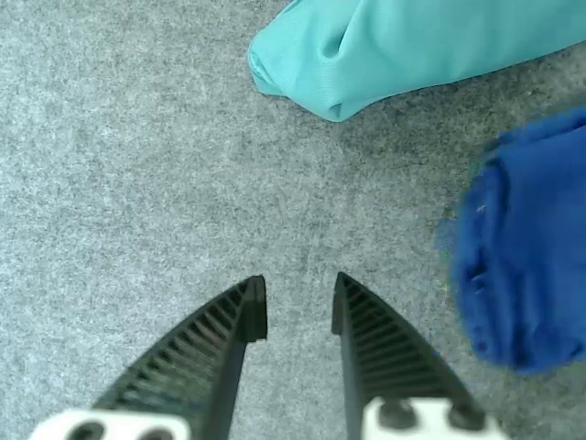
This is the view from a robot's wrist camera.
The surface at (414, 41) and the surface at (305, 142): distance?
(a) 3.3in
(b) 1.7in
(a)
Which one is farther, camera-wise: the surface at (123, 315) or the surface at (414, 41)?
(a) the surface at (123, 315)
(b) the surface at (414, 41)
(a)
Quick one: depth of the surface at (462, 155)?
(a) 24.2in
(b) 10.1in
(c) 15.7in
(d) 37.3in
(b)
